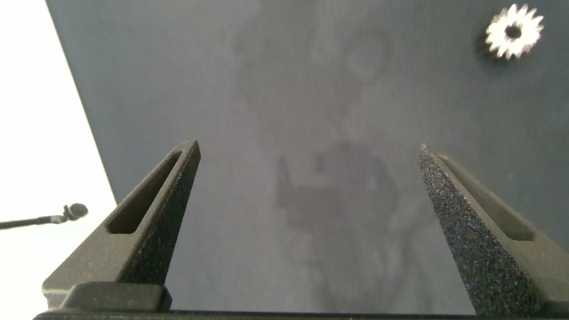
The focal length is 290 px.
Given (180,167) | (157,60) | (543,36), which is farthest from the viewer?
(157,60)

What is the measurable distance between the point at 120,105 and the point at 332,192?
28.0cm

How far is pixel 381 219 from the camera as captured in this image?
0.31m

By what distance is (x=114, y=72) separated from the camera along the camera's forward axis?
35.6 centimetres

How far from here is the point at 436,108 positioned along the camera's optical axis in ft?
0.96

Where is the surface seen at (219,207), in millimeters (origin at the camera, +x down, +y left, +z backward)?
(57, 78, -346)

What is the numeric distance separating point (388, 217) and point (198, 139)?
233 mm

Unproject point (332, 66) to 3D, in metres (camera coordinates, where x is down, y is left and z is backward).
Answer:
(-0.100, -0.052, -0.308)

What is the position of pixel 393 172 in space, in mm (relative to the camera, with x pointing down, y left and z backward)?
(14, -115, -305)

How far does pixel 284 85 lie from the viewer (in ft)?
1.05

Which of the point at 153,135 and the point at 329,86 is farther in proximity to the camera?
the point at 153,135

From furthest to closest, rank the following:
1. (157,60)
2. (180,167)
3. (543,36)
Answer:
(157,60) → (543,36) → (180,167)

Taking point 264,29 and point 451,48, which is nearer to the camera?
point 451,48

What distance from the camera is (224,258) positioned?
350 mm

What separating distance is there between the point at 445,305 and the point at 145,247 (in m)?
0.34

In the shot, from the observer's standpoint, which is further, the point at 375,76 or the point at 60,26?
the point at 60,26

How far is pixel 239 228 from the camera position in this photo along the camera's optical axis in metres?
0.34

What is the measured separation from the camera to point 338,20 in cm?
30.3

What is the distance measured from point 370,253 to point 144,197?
280 millimetres

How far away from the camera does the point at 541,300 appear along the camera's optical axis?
6.4cm

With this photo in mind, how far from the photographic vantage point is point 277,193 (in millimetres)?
331

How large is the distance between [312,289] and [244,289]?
8.2 cm

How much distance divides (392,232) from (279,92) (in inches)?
7.74
